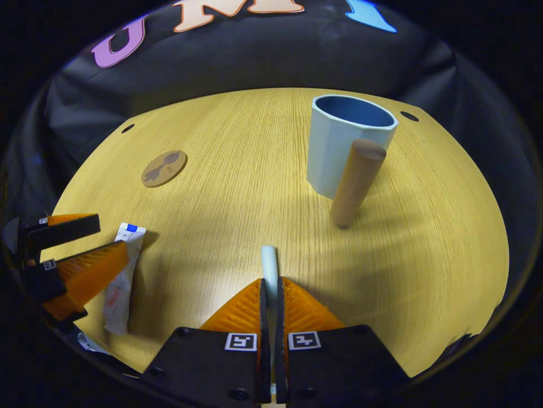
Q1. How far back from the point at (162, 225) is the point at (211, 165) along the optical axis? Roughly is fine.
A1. Around 0.05 m

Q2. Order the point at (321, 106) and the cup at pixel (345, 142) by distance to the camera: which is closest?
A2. The cup at pixel (345, 142)

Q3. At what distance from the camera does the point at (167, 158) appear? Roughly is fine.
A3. Around 0.25 m

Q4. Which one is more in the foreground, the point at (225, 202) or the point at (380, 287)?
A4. The point at (380, 287)

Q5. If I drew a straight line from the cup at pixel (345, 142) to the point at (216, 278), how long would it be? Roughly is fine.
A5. Around 0.17 m

